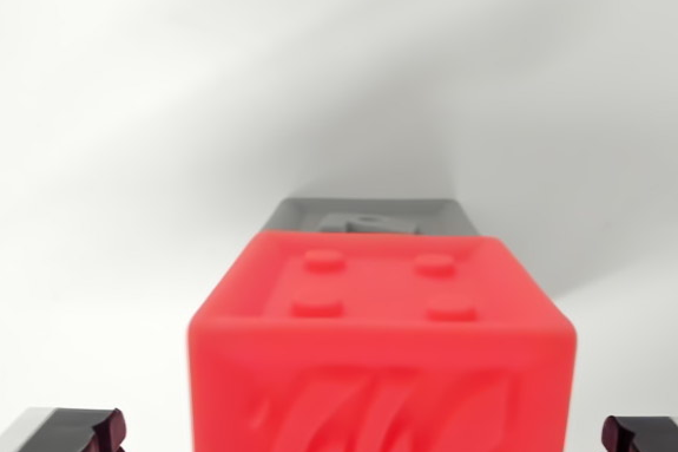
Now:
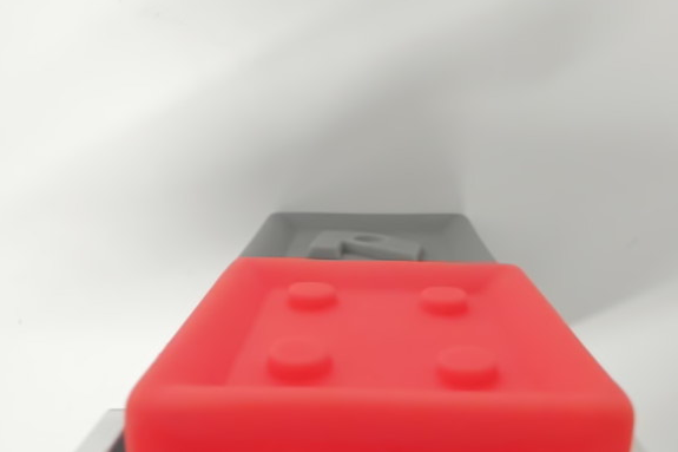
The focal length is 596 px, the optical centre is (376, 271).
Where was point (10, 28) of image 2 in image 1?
[47, 32]
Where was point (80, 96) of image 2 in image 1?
[111, 93]
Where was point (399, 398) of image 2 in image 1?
[400, 328]
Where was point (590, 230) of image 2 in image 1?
[569, 213]
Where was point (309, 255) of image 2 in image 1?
[320, 231]
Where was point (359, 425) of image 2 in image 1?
[369, 348]
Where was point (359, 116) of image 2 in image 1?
[361, 110]
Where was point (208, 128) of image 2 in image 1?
[225, 121]
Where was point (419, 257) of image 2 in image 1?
[414, 233]
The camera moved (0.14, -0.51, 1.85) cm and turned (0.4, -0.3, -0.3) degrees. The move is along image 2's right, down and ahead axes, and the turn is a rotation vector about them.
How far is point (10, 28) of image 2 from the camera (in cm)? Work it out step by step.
In image 1: (47, 32)
Lens distortion: small
Corrected for the turn = (47, 32) rotated by (-0.4, 0.3, 0.3) degrees = (53, 36)
Disparity in x = 53 − 10 = 43 px
Pixels from centre = 53 − 376 = -323 px
Depth = (focal length × move right − pixels from centre × move ahead) / disparity = (596 × 0.14 − (-323) × 1.85) / 43 = (83.44 − (-597.55)) / 43 = 680.99 / 43 = 15.8 cm
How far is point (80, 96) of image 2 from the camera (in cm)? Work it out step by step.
In image 1: (111, 93)
Lens distortion: small
Corrected for the turn = (111, 93) rotated by (-0.4, 0.3, 0.3) degrees = (116, 97)
Disparity in x = 116 − 80 = 36 px
Pixels from centre = 116 − 376 = -260 px
Depth = (focal length × move right − pixels from centre × move ahead) / disparity = (596 × 0.14 − (-260) × 1.85) / 36 = (83.44 − (-481)) / 36 = 564.44 / 36 = 15.7 cm
